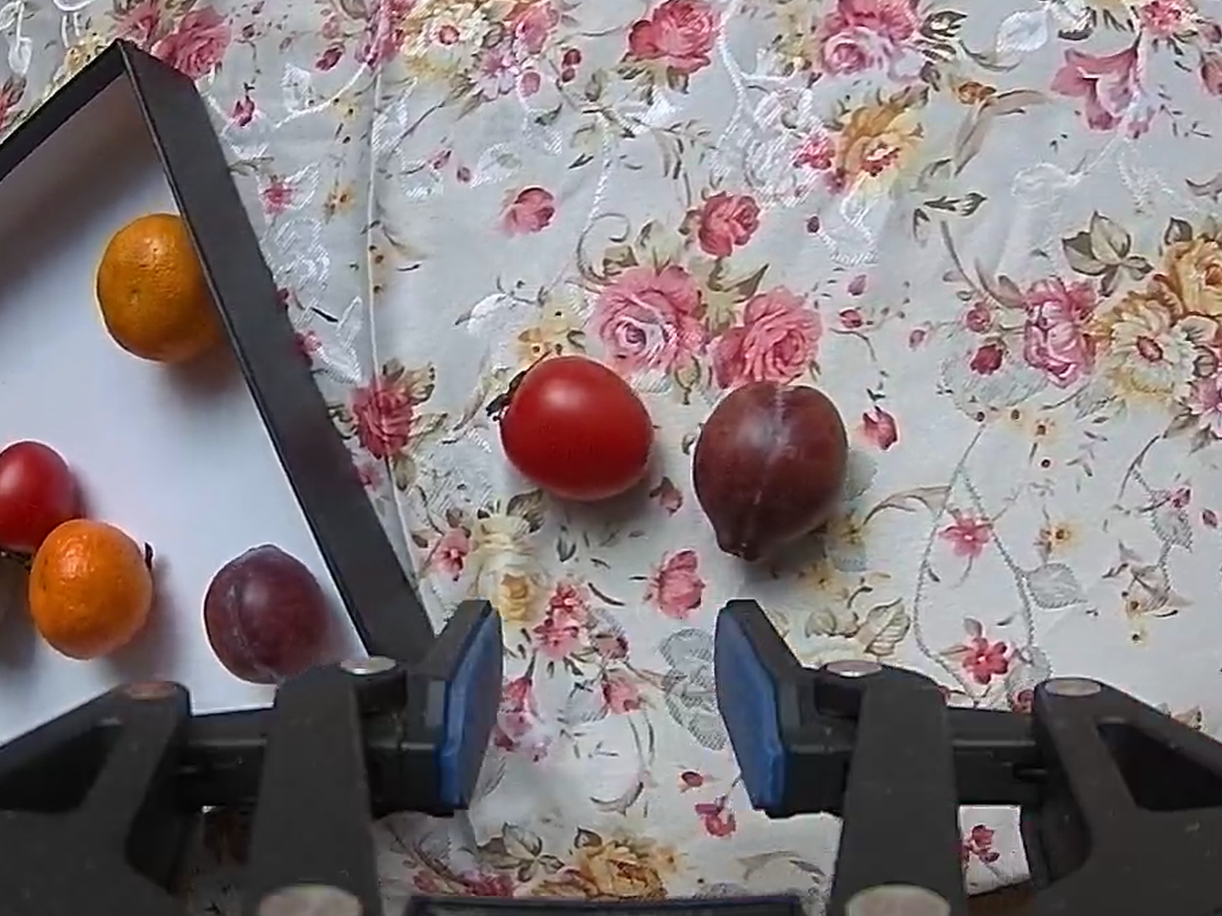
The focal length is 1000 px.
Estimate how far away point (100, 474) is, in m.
0.287
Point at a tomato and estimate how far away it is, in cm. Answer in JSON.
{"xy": [571, 423], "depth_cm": 22.9}
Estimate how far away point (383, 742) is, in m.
0.090
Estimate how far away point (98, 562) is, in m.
0.256
